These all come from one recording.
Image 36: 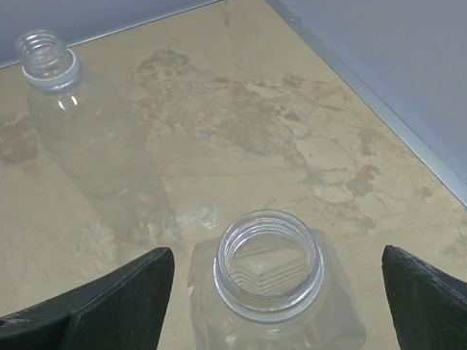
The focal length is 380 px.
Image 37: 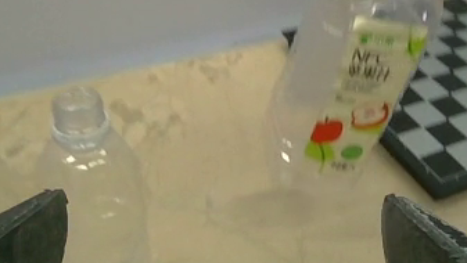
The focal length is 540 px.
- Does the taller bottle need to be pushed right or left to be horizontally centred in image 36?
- Right.
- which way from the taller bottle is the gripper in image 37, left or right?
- Left.
